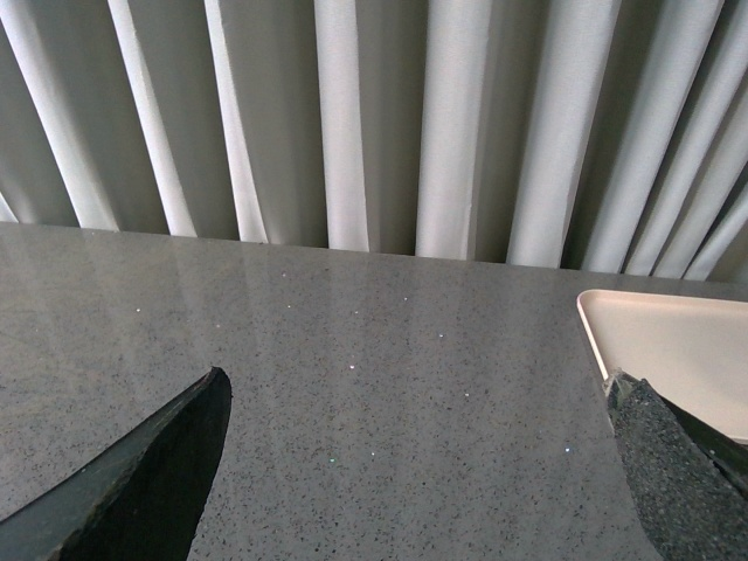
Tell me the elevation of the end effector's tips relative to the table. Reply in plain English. I'd estimate 24.5 cm.
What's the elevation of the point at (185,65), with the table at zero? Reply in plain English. It's 24.5 cm up.
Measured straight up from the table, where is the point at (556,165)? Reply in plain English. Its height is 14.9 cm.
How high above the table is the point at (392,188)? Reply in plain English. It's 9.2 cm up.
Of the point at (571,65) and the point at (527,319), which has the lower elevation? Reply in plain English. The point at (527,319) is lower.
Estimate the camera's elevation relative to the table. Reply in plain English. It's 31.6 cm up.
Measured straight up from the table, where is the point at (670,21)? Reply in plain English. It's 30.3 cm up.
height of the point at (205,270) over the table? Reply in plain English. It's 0.0 cm up.
